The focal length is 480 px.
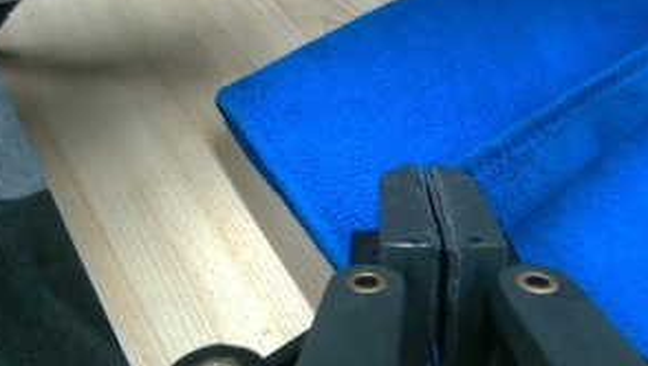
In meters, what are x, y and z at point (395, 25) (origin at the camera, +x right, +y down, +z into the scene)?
(0.030, -0.065, 0.195)

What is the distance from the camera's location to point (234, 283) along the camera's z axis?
15.8cm

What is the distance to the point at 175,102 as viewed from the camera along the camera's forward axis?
0.202 metres

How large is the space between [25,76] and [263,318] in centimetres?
15.7

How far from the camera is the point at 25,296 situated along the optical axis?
0.237 meters

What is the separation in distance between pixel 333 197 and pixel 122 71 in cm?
11.7

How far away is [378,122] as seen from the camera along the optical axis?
0.571ft

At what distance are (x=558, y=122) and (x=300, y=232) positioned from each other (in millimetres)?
90

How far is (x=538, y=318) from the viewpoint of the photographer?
5.9 cm

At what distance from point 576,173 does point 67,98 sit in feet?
0.665

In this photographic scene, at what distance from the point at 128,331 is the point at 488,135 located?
0.135 m

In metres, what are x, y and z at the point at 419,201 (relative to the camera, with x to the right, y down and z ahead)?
(0.018, 0.004, 0.090)

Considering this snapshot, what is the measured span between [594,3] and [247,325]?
7.50 inches

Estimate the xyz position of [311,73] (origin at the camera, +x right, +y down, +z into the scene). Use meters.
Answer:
(-0.004, -0.042, 0.184)

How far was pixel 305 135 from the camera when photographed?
17.1 cm

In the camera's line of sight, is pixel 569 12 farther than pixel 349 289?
Yes

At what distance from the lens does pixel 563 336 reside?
5.6 cm

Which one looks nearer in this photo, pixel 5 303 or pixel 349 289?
pixel 349 289

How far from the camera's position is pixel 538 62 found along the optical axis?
18.2cm

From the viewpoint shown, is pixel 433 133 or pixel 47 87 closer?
pixel 433 133

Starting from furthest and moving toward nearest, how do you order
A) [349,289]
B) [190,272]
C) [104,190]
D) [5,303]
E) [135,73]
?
[5,303]
[135,73]
[104,190]
[190,272]
[349,289]

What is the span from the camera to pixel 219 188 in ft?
0.583

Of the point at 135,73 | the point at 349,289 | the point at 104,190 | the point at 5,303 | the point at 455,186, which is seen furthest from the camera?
the point at 5,303
